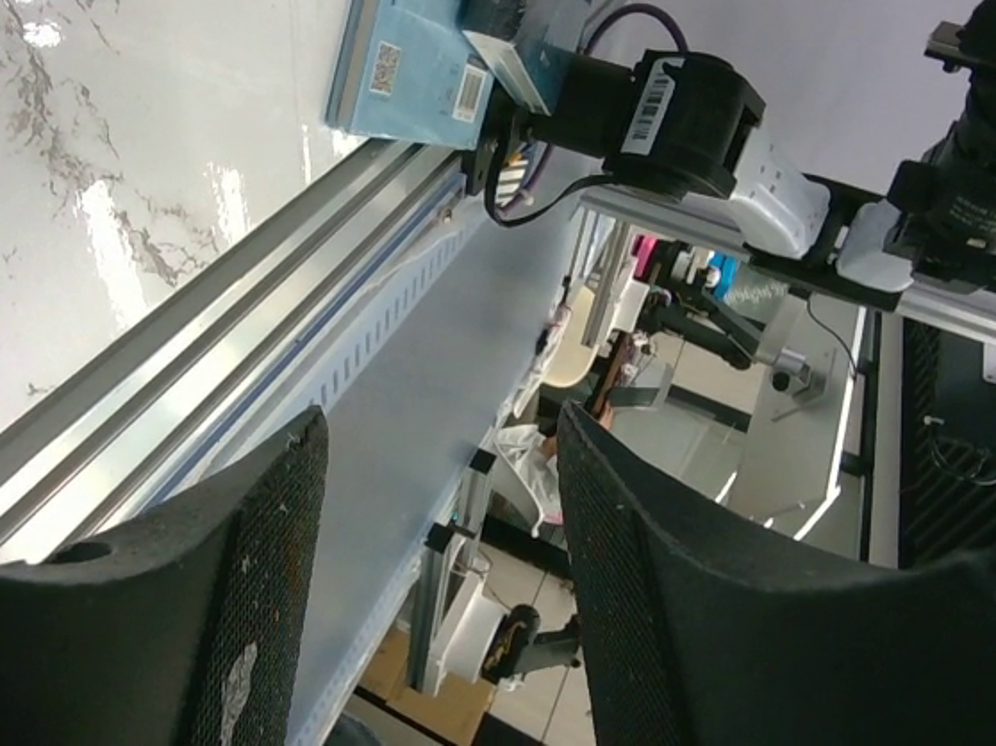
Operator: Should you shift left or right to be lined up with the barcode sticker seen at x=647, y=120?
Robot: Right
Operator: Depth estimate for the barcode sticker seen at x=647, y=120, please.
Robot: ~423mm
